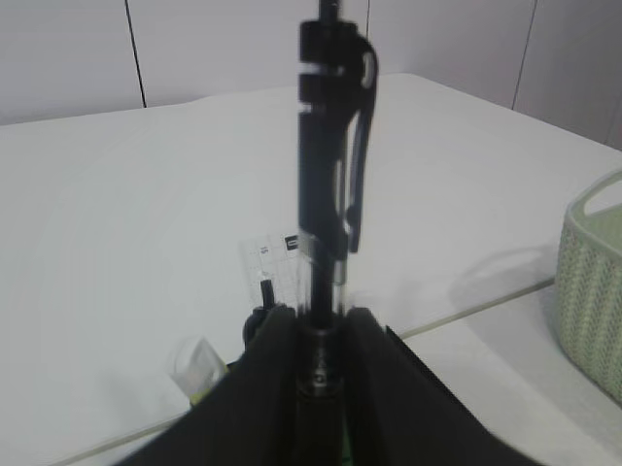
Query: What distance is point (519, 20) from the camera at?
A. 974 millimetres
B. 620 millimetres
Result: A
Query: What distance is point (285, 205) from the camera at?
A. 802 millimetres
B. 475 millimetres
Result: B
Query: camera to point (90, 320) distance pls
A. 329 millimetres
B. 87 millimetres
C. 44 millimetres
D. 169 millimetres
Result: A
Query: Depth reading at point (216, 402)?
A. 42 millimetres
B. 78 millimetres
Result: B
